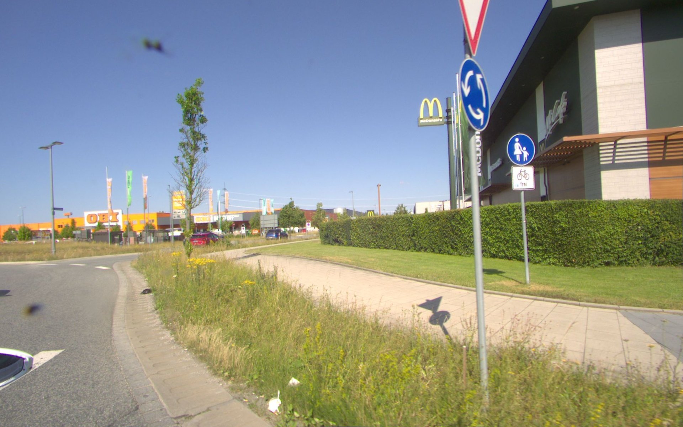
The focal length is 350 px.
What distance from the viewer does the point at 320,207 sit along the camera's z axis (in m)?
55.5

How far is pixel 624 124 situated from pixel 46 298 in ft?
61.7

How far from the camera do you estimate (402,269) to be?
9.72 meters

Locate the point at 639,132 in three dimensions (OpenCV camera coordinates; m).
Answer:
(10.60, -3.01, 12.45)

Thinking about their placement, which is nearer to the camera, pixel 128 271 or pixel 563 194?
pixel 128 271

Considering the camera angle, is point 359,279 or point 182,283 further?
point 359,279

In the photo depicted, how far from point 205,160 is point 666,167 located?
55.7 ft

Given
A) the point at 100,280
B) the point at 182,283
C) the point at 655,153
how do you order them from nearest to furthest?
the point at 182,283 < the point at 100,280 < the point at 655,153

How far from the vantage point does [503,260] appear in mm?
10958

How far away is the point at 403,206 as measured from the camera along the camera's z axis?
76182 millimetres

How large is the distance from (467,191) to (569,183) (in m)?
8.34

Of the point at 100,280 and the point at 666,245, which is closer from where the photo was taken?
the point at 666,245

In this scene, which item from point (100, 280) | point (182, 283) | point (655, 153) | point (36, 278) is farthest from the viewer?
point (655, 153)

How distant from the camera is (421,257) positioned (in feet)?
41.5

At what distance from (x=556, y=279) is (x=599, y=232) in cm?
222

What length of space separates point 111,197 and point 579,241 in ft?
153

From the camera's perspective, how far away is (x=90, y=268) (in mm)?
13423

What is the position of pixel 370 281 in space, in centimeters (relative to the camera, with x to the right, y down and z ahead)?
(68, 142, 834)

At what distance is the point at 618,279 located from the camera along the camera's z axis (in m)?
7.52

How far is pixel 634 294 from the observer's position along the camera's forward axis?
6060mm

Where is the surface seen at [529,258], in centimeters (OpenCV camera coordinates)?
(543, 107, 1008)

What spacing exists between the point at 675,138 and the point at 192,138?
17.6 metres

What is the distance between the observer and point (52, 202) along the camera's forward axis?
72.8 ft
